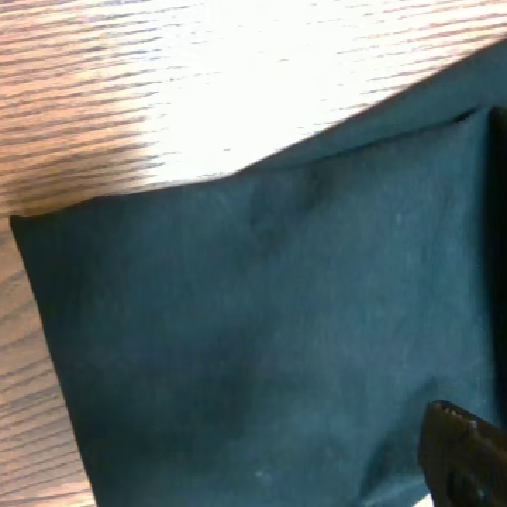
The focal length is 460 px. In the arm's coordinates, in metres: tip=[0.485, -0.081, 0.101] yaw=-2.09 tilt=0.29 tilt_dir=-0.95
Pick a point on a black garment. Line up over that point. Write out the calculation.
Black garment: pixel (409, 268)
Where the gripper would land: (174, 286)
Offset right in the picture ~ 0.107 m
Offset up in the picture ~ 0.006 m
Picture right, in the arm's axes = (cos(yaw), sin(yaw)) = (cos(-2.09), sin(-2.09)) = (-0.496, -0.868)
Picture up, in the arm's axes = (-sin(yaw), cos(yaw)) = (0.868, -0.496)
Move = offset right * picture right + offset up * picture up = 0.107 * (-0.496, -0.868) + 0.006 * (0.868, -0.496) = (-0.048, -0.096) m
Target = tip + move = (0.485, -0.081) + (-0.048, -0.096) = (0.437, -0.177) m
Distance to move = sqrt((-0.048)**2 + (-0.096)**2) = 0.107 m
Lined up before moving (within 0.02 m)? 0.107 >= 0.02, so no
